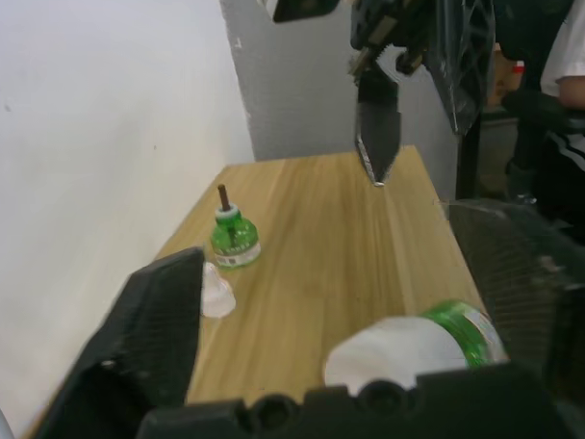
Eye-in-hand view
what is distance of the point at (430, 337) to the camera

Close to 7.3 inches.

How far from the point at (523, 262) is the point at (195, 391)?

I'd say 8.9 inches.

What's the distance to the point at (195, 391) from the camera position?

I'd say 9.6 inches.

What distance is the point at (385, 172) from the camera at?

Around 8.1 inches.

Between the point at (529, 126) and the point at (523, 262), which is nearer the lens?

That's the point at (523, 262).

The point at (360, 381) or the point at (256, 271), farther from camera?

The point at (256, 271) is farther.

